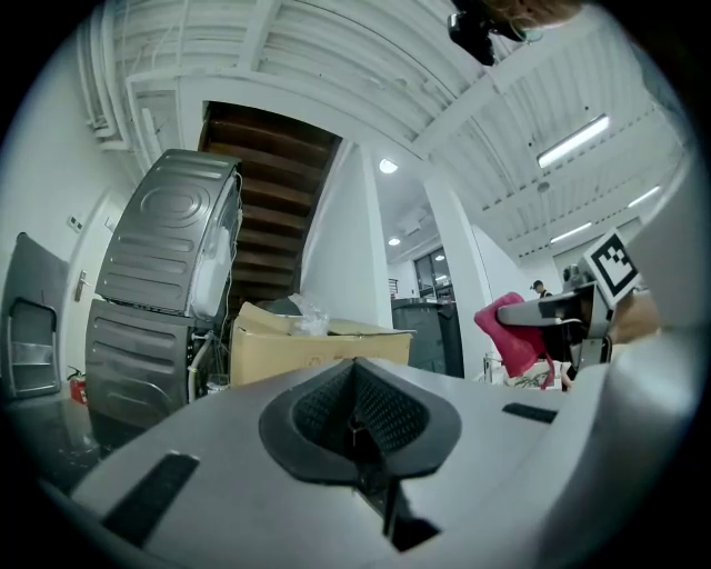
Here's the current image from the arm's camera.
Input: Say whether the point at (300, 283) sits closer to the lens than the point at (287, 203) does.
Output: no
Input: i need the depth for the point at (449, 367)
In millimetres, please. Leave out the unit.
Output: 1179
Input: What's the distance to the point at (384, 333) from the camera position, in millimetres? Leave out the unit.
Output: 497
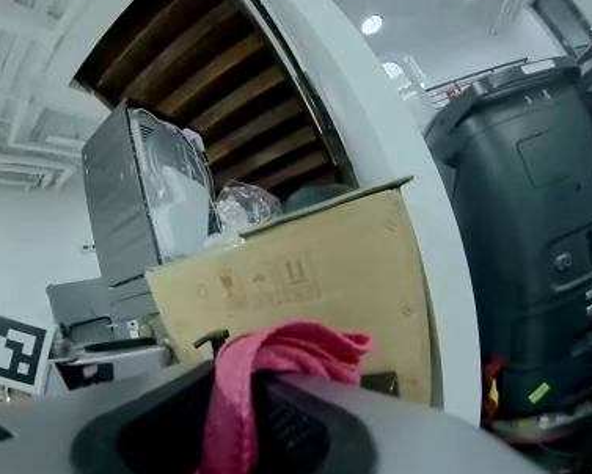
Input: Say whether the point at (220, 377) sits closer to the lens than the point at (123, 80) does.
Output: yes
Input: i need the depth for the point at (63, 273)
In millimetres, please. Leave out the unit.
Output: 1613
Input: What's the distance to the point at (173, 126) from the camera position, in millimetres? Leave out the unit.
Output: 1117
